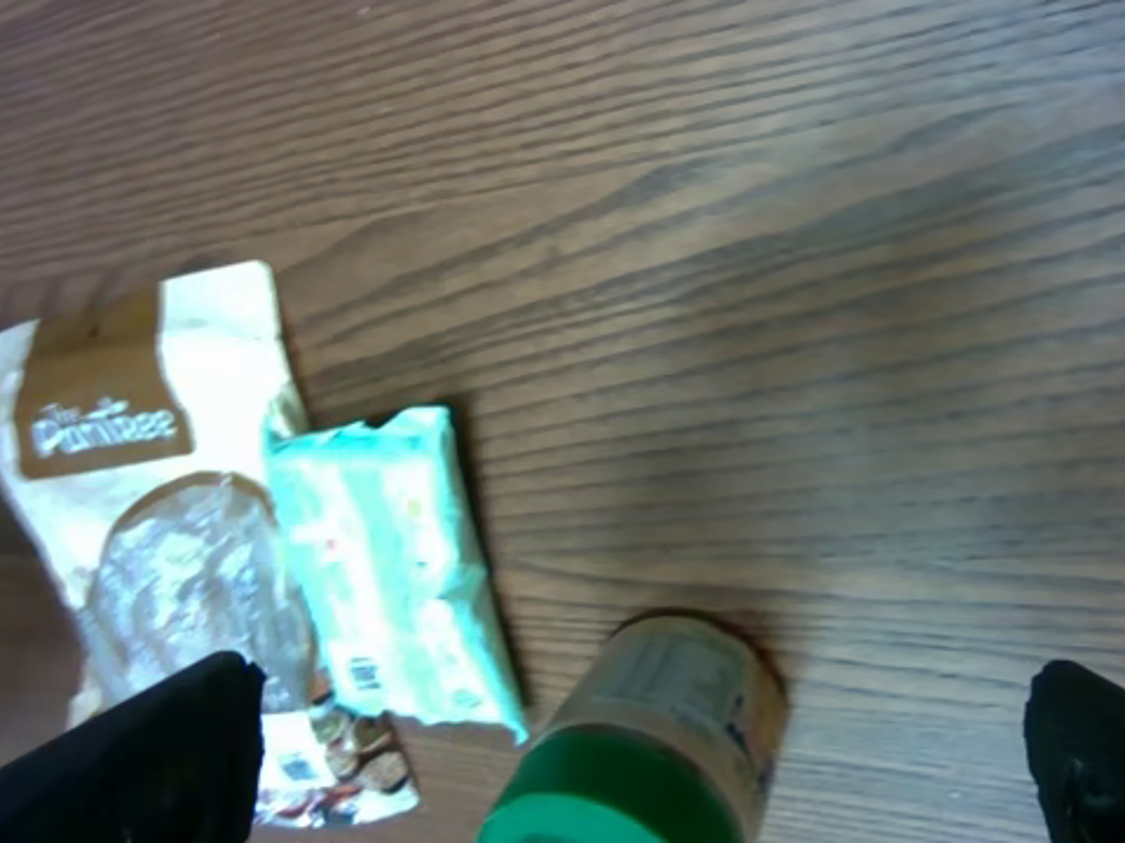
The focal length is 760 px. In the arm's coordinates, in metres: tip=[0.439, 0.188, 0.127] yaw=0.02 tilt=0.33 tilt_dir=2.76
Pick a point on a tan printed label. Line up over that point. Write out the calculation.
Tan printed label: at (99, 417)
Where the gripper would land: (805, 408)
Offset right in the image ≈ -0.252 m
Offset up in the image ≈ -0.022 m
Image right, in the arm's axes = (cos(yaw), sin(yaw)) = (cos(0.02), sin(0.02)) = (1.000, 0.020)
Image up, in the arm's axes = (-sin(yaw), cos(yaw)) = (-0.020, 1.000)
Move = offset right × image right + offset up × image up = -0.252 × (1.000, 0.020) + (-0.022) × (-0.020, 1.000) = (-0.252, -0.027) m
New position = tip + move = (0.439, 0.188) + (-0.252, -0.027) = (0.187, 0.161) m
Distance to move = √((-0.252)² + (-0.027)²) = 0.253 m
Lined up to begin with (within 0.02 m)? 0.253 ≥ 0.02, so no
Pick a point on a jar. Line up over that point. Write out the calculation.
Jar: at (648, 769)
Where the gripper would land: (805, 408)
Offset right in the image ≈ -0.024 m
Offset up in the image ≈ -0.074 m
Image right, in the arm's axes = (cos(yaw), sin(yaw)) = (cos(0.02), sin(0.02)) = (1.000, 0.020)
Image up, in the arm's axes = (-sin(yaw), cos(yaw)) = (-0.020, 1.000)
Move = offset right × image right + offset up × image up = -0.024 × (1.000, 0.020) + (-0.074) × (-0.020, 1.000) = (-0.023, -0.074) m
New position = tip + move = (0.439, 0.188) + (-0.023, -0.074) = (0.416, 0.114) m
Distance to move = √((-0.023)² + (-0.074)²) = 0.077 m
Lined up to begin with (within 0.02 m)? 0.077 ≥ 0.02, so no
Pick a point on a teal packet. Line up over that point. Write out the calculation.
Teal packet: at (366, 481)
Where the gripper would land: (805, 408)
Offset right in the image ≈ -0.134 m
Offset up in the image ≈ -0.029 m
Image right, in the arm's axes = (cos(yaw), sin(yaw)) = (cos(0.02), sin(0.02)) = (1.000, 0.020)
Image up, in the arm's axes = (-sin(yaw), cos(yaw)) = (-0.020, 1.000)
Move = offset right × image right + offset up × image up = -0.134 × (1.000, 0.020) + (-0.029) × (-0.020, 1.000) = (-0.133, -0.032) m
New position = tip + move = (0.439, 0.188) + (-0.133, -0.032) = (0.306, 0.156) m
Distance to move = √((-0.133)² + (-0.032)²) = 0.137 m
Lined up to begin with (within 0.02 m)? 0.137 ≥ 0.02, so no
